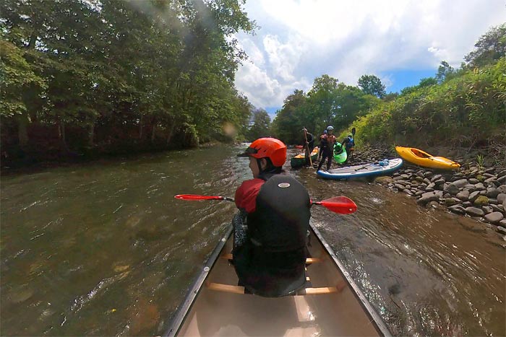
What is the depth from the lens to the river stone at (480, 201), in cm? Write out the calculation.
Edge pixels: (473, 201), (489, 200)
Actual span across the view ≈ 39.5 cm
Span in pixels = √((489 - 473)² + (201 - 200)²) = 16 px
Focal length ≈ 210 px
Distance = focal length × actual span / span in pixels = 210 × 39.5 / 16 = 518.4 cm
